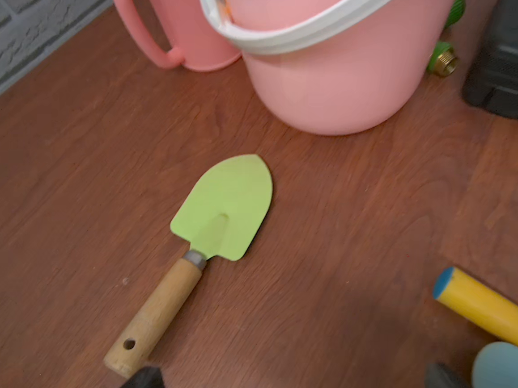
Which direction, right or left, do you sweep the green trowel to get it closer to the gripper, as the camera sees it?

right

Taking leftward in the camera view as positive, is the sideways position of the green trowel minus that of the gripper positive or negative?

positive

